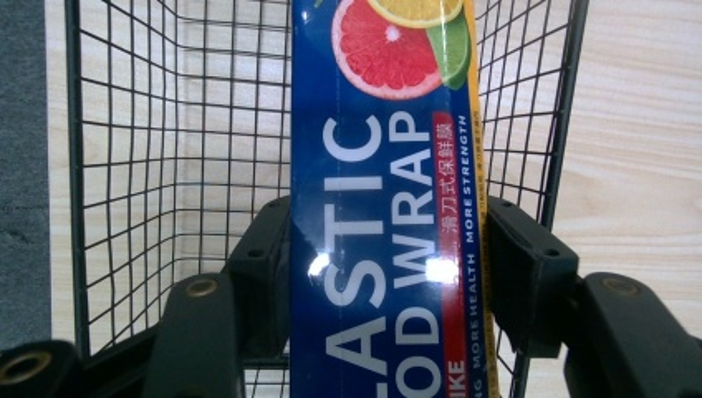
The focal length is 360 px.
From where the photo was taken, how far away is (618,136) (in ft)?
0.654

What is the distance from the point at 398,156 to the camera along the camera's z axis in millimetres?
73

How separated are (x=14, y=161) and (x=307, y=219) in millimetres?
981

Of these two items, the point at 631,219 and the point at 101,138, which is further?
the point at 631,219

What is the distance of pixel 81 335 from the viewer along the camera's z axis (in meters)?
0.112

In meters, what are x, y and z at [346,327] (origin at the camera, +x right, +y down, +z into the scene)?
(-0.001, 0.025, 0.070)

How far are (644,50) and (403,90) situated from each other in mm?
199

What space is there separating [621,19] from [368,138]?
20.0 cm

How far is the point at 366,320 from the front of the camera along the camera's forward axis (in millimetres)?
70

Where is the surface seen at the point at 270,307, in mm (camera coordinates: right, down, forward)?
(-16, 21, 69)

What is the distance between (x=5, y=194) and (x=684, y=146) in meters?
1.084

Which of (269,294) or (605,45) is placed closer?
(269,294)

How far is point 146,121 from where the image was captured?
0.172 m

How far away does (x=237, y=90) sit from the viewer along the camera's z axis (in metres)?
0.177

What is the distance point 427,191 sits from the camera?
0.073 metres

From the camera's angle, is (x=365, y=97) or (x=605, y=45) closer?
(x=365, y=97)

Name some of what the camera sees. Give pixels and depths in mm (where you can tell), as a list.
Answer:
- plastic wrap box (384, 206): 72 mm
- wire basket (125, 166)

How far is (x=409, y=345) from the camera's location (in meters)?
0.070
